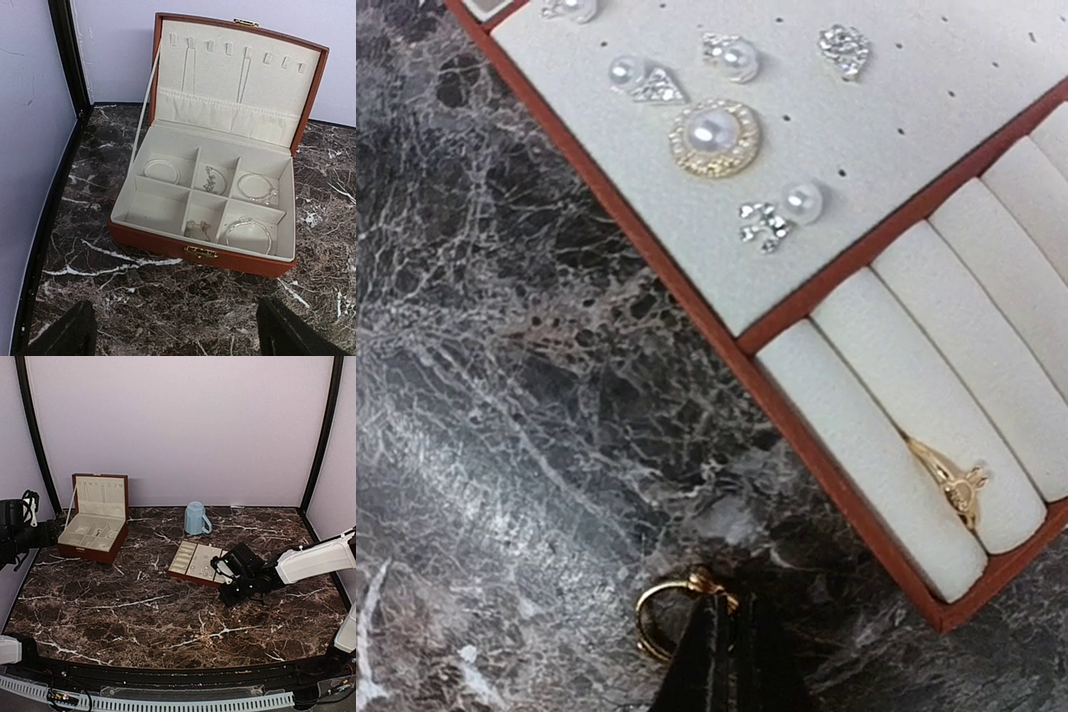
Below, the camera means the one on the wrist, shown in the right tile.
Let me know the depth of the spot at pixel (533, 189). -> About 10.9 cm
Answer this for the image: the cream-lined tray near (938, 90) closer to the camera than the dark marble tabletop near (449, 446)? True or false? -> True
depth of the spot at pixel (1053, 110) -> About 7.7 cm
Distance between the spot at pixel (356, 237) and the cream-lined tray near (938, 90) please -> About 14.4 cm
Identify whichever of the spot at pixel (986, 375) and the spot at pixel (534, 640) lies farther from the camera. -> The spot at pixel (534, 640)
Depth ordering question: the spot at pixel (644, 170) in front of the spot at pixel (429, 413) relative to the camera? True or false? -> True
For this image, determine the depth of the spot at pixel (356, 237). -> About 11.3 cm
